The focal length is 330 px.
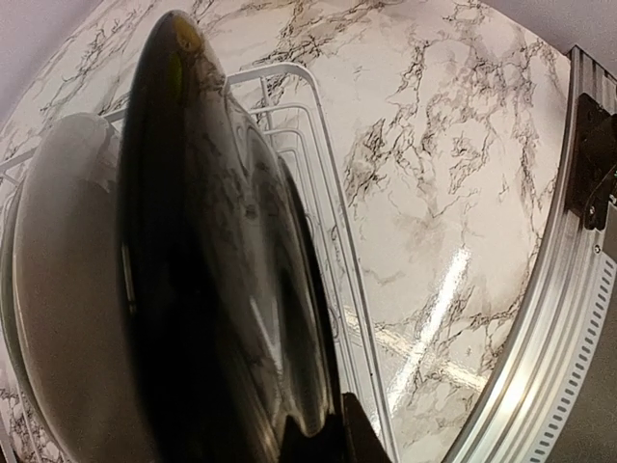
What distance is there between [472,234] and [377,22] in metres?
0.277

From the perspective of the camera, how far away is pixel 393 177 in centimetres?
29.8

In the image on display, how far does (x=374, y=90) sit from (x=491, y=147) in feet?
0.460

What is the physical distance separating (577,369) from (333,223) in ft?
1.064

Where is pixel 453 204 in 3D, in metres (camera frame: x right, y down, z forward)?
(0.134, -0.033, 0.294)

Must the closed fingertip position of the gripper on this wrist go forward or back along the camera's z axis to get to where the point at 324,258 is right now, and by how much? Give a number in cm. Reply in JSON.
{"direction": "forward", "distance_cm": 19.0}

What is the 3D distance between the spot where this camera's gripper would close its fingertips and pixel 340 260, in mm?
194

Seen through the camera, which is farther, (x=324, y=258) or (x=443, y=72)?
(x=443, y=72)

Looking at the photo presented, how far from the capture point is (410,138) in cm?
30.6

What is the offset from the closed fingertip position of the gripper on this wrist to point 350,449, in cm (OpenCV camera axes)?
(0.7, -0.7, -3.2)

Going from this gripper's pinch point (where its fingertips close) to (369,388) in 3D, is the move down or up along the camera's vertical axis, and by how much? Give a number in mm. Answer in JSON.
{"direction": "down", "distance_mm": 79}

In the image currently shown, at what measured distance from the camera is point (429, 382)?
264mm

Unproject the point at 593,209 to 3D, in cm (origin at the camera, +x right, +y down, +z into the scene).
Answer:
(32.3, -3.3, 28.1)

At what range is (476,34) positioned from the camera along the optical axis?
0.341 m

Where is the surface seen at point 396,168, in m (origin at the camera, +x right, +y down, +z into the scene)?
(0.078, -0.067, 0.300)

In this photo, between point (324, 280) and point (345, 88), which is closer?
point (324, 280)

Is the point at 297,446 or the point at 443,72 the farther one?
the point at 443,72

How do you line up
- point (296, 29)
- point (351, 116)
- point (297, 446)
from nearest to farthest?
point (297, 446)
point (351, 116)
point (296, 29)

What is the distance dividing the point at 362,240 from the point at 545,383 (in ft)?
0.831

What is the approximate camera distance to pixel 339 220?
11.39 inches

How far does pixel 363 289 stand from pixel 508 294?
0.149 meters

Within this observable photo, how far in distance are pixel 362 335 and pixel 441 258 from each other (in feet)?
0.327

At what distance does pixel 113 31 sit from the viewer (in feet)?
1.104

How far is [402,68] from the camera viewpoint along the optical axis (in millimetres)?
323

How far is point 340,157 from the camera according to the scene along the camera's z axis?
301mm

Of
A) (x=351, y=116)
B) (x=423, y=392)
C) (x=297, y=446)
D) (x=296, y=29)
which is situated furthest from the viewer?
(x=296, y=29)

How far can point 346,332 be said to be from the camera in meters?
0.272
